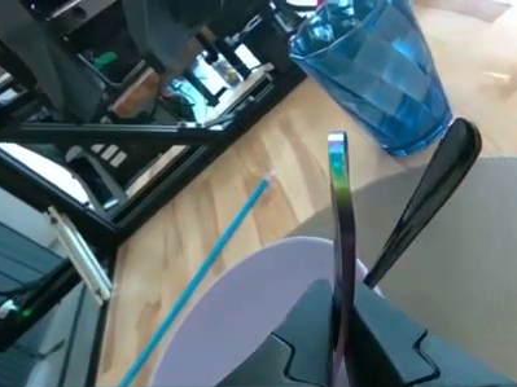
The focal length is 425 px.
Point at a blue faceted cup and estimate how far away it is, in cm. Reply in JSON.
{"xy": [372, 65], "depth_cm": 27.6}
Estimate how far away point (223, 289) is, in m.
0.255
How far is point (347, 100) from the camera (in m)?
0.304
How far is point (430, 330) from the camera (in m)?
0.237
